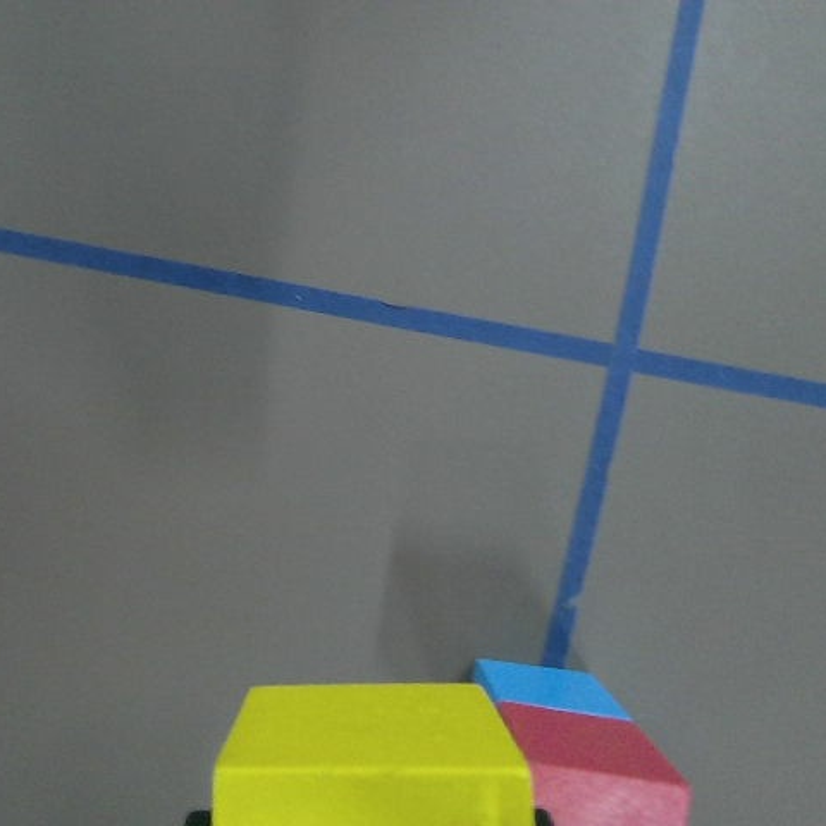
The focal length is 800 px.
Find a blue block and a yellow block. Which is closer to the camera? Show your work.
Blue block: at (560, 689), depth ≈ 30.7 cm
Yellow block: at (315, 756), depth ≈ 14.5 cm
Comparison: 14.5 < 30.7
Closer to the camera: yellow block
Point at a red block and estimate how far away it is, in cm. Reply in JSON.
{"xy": [597, 770], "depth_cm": 24.1}
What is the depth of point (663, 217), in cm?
32.6
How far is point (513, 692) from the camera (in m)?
0.297
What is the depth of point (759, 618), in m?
0.330
